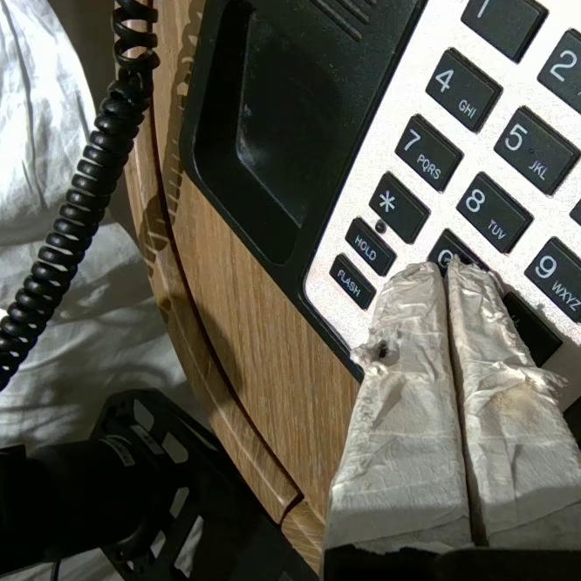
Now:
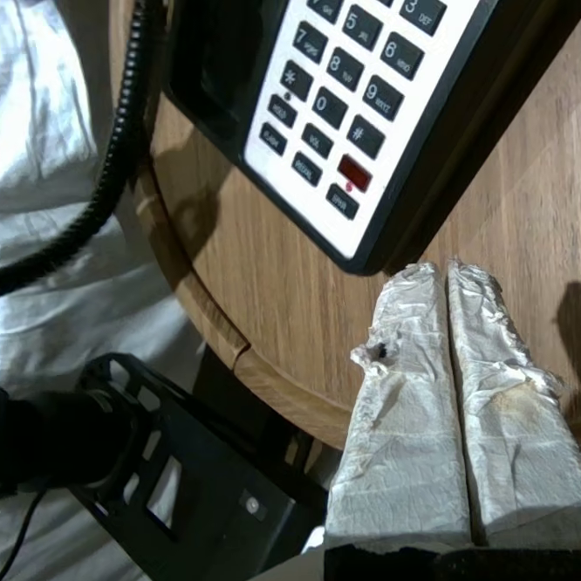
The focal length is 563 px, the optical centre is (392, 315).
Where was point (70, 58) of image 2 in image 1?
[72, 67]
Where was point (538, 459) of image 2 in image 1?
on the gripper
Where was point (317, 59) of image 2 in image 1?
[438, 184]
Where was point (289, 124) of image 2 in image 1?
[381, 270]
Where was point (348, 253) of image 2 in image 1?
hidden
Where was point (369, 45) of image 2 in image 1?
[549, 188]
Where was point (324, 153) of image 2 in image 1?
hidden
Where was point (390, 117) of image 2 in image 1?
[579, 319]
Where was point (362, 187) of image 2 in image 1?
hidden
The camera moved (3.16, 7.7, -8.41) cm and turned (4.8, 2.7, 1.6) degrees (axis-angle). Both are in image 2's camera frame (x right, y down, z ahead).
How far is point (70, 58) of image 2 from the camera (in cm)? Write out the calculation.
Match in image 1: (72, 67)
Lens distortion: small
With the camera's turn undone = (72, 67) rotated by (-4.8, -2.7, -1.6) degrees = (41, 125)
Disparity in y = 125 − 58 = 67 px
Pixels from centre = 125 − 315 = -190 px
Depth = (focal length × move down − pixels from centre × move ahead) ÷ disparity = (563 × 7.7 − (-190) × (-8.41)) ÷ 67 = (4335.1 − 1597.9) ÷ 67 = 2737.2 ÷ 67 = 40.9 cm
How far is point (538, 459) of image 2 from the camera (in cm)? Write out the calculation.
Match in image 1: it moves with the camera, so can't triangulate
Depth by eye ≈ 8.0 cm
